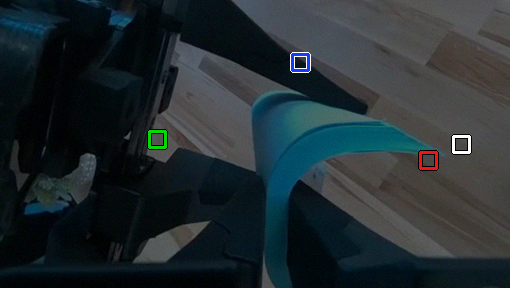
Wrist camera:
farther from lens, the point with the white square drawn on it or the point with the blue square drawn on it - the point with the white square drawn on it
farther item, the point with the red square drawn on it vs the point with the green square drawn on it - the point with the green square drawn on it
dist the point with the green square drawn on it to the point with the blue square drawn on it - 40.4 cm
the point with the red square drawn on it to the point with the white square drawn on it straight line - 3.0 cm
